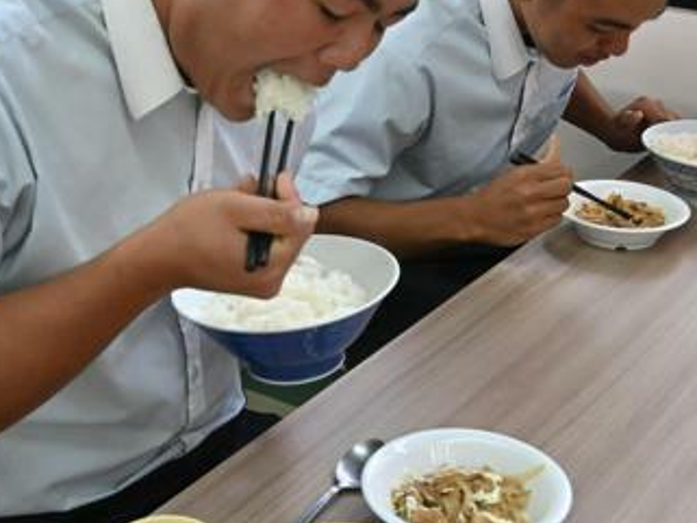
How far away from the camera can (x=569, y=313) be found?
159 centimetres

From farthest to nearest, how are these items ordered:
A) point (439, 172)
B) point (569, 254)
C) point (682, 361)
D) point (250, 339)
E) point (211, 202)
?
point (439, 172) → point (569, 254) → point (682, 361) → point (250, 339) → point (211, 202)

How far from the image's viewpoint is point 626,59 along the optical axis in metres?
2.63

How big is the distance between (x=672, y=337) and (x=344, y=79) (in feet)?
2.45

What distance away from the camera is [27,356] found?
105 centimetres

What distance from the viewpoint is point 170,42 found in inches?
47.7

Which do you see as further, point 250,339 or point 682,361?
point 682,361

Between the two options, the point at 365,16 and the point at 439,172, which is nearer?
the point at 365,16

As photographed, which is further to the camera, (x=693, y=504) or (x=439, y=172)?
(x=439, y=172)

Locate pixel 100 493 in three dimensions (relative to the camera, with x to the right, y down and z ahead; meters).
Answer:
(-0.29, 0.27, 1.35)

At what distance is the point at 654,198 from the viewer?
1.94 metres

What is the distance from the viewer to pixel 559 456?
1.27 meters

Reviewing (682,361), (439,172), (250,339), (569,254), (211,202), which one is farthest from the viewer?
(439,172)

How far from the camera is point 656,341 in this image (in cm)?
153

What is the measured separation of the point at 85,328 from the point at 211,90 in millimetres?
306

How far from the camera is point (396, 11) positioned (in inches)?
45.8

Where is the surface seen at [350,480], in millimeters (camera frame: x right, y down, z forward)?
(1, 219, 1182)

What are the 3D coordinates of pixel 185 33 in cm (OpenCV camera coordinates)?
(-17, -24, 119)

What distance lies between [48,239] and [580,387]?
648 mm

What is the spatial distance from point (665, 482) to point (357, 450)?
12.6 inches

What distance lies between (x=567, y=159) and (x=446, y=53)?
92 centimetres

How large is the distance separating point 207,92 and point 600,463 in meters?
0.57

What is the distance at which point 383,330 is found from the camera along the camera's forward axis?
2.15 metres
